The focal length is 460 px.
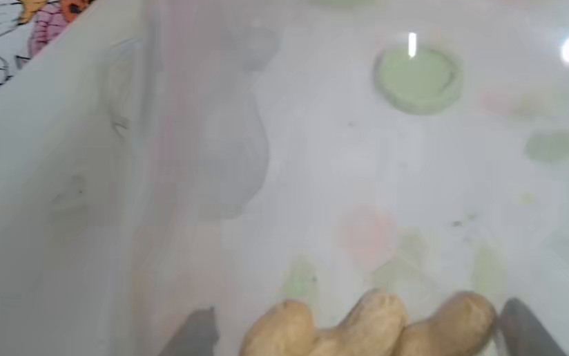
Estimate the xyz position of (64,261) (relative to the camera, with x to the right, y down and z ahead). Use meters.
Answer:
(-0.167, 0.055, 0.418)

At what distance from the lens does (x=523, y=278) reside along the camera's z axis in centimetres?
32.8

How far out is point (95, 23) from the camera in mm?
562

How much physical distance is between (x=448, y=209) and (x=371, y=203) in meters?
0.06

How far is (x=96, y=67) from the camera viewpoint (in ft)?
1.72

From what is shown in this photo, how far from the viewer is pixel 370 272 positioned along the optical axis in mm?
355

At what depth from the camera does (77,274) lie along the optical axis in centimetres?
40.9

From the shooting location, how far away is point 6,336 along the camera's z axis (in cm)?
39.7

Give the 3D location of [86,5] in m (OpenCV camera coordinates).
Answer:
(-0.243, -0.204, 0.597)

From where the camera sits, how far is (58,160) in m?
0.47

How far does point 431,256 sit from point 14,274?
322mm

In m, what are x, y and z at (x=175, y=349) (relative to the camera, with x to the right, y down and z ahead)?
(-0.020, 0.030, 0.105)

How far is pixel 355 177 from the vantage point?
1.261 feet

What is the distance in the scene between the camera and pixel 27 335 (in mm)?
395

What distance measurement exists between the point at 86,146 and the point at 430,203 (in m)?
0.32
